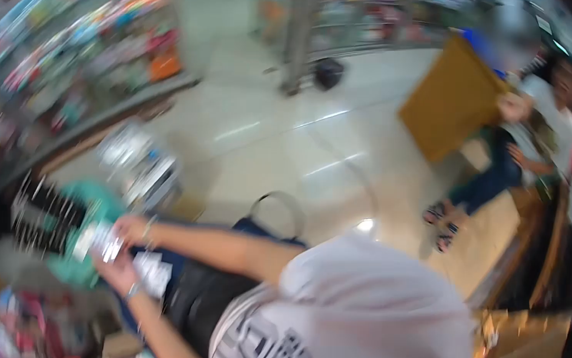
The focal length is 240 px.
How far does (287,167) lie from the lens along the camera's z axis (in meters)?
1.224

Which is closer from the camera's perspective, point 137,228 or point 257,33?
point 137,228

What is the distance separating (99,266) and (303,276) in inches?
18.59

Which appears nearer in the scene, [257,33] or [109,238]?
[109,238]

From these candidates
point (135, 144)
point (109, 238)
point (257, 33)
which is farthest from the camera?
point (257, 33)

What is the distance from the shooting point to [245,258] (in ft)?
1.134

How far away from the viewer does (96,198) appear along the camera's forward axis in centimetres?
51.2

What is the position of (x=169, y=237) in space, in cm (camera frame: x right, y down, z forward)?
(-21.3, 10.9, 39.0)

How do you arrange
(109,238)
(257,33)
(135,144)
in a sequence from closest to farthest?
(109,238)
(135,144)
(257,33)

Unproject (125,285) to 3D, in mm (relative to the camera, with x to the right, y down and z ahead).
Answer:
(-320, 218, 361)

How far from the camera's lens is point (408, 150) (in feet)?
3.730

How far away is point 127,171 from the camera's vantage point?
0.643m

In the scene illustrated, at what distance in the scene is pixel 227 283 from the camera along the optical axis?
1.112ft

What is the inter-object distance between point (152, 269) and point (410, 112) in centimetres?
121.4

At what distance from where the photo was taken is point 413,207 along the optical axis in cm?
109.6

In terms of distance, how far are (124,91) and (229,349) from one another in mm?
1357

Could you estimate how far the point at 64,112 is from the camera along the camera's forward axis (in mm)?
883

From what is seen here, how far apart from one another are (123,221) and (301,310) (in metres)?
0.456

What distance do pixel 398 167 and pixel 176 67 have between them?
1.398 meters

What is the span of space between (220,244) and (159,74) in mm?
1205

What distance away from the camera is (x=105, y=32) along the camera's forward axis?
29.05 inches

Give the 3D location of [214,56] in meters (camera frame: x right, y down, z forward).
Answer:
(-0.475, -0.860, 1.433)
